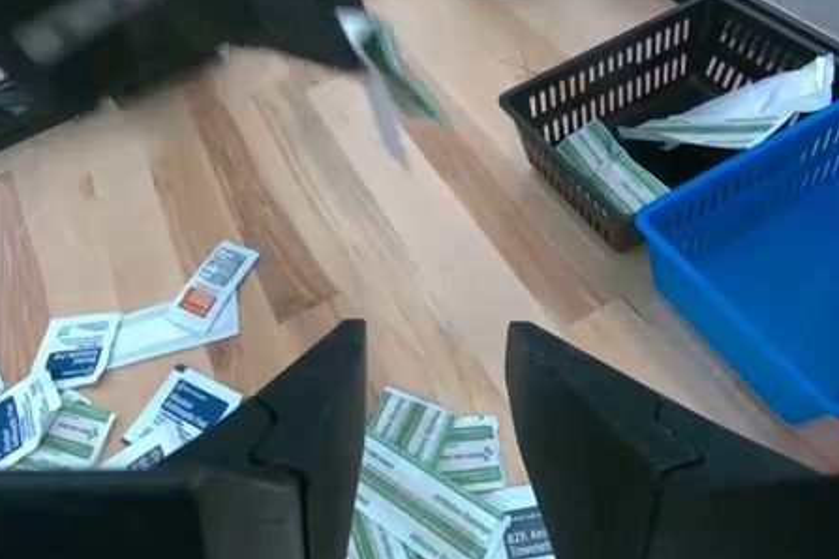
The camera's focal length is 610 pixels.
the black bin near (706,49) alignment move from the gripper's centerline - Right by 19.2cm; up by 3.4cm.
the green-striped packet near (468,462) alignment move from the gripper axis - Right by 3.0cm; down by 14.2cm.
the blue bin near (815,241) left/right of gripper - Right.
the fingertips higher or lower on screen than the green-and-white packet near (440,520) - Higher.
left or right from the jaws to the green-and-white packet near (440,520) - Right.
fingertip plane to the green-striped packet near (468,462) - 13.4cm.
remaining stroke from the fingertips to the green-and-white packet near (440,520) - 11.3cm.
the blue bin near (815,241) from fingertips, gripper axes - Right by 21.3cm; down by 5.5cm; forward by 19.5cm.
